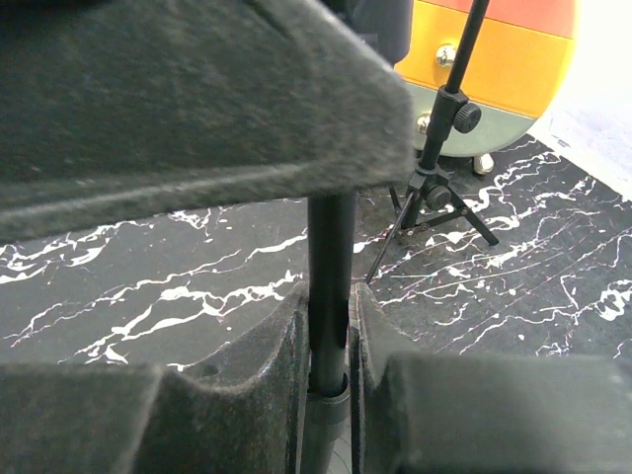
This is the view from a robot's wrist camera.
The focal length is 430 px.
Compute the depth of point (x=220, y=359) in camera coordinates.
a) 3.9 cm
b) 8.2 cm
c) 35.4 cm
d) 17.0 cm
b) 8.2 cm

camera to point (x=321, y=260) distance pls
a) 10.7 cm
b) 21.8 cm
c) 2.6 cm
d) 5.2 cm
a) 10.7 cm

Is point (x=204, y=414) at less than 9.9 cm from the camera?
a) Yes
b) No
a) Yes

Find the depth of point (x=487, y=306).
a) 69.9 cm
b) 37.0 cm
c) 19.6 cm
b) 37.0 cm

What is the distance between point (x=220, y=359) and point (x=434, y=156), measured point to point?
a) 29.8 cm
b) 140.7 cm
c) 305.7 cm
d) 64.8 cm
a) 29.8 cm

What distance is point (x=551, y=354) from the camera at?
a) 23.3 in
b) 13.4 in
b) 13.4 in

